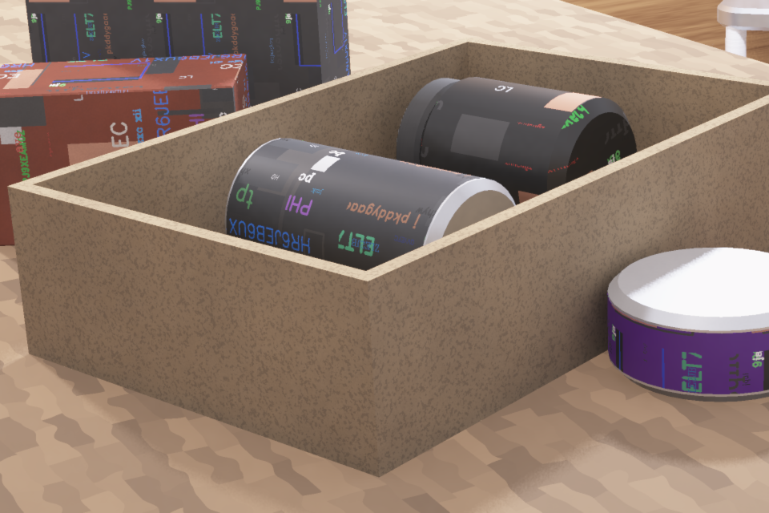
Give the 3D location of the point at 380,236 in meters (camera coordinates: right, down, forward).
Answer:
(-0.002, -0.008, 0.758)

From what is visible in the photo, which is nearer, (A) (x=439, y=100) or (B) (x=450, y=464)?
(B) (x=450, y=464)

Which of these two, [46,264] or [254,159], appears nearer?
[46,264]

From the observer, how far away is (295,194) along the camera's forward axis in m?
0.792

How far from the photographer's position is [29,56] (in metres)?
1.313

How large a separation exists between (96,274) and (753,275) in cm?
26.2

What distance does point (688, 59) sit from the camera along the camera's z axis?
3.957ft

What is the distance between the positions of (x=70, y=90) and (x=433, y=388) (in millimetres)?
309

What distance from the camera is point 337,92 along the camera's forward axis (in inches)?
35.22

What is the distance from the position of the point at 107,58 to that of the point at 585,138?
0.294m

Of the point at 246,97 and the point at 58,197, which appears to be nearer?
the point at 58,197

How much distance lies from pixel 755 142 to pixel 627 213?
0.100 m

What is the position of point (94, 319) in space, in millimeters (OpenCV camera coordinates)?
(-118, 25, 751)

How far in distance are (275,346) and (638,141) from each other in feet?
0.969

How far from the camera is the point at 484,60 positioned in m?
0.959

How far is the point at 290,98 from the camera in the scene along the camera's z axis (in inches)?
34.40

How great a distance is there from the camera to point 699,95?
0.877 m

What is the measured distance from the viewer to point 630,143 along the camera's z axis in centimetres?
87.4

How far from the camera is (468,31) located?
131.5 cm

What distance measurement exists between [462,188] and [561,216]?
0.052 m

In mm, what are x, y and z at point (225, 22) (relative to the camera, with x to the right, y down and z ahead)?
(-84, -124, 980)

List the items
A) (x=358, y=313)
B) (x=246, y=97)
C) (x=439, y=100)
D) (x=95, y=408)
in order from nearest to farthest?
(x=358, y=313), (x=95, y=408), (x=439, y=100), (x=246, y=97)

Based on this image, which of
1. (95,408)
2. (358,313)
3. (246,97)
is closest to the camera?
(358,313)
